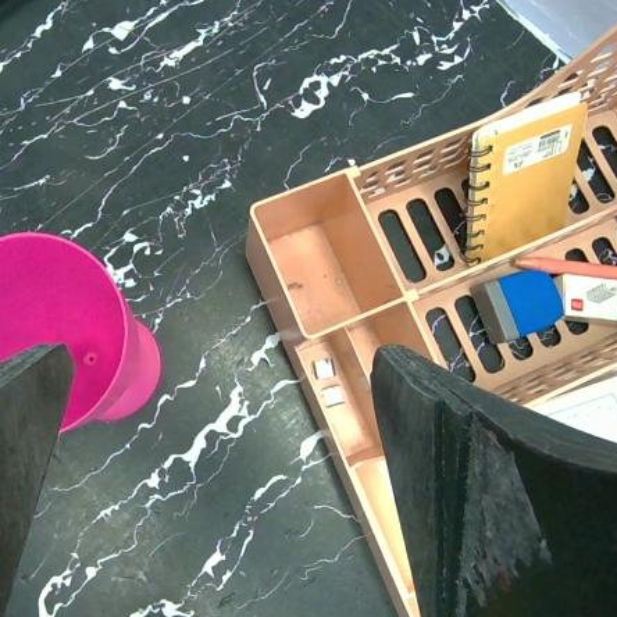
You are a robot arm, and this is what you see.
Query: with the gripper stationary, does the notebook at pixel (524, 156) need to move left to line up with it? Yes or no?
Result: yes
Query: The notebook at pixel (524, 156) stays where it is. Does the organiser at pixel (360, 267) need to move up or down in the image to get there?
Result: up
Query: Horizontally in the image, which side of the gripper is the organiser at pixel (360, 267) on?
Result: right
